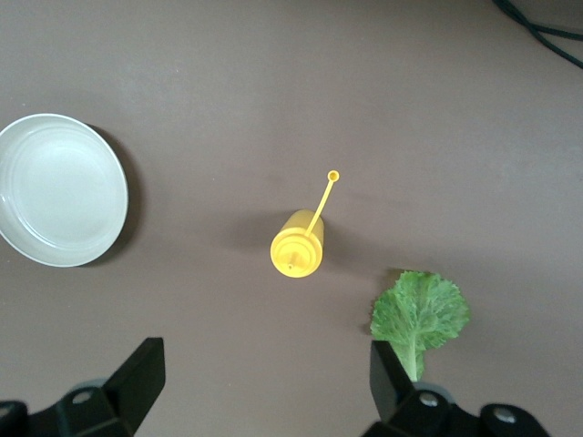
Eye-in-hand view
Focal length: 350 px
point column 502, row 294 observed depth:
0.450 m
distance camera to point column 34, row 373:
0.530 m
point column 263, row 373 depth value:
0.497 m
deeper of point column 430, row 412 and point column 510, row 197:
point column 510, row 197
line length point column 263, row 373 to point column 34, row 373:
0.353 m
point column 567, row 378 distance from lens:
0.459 m
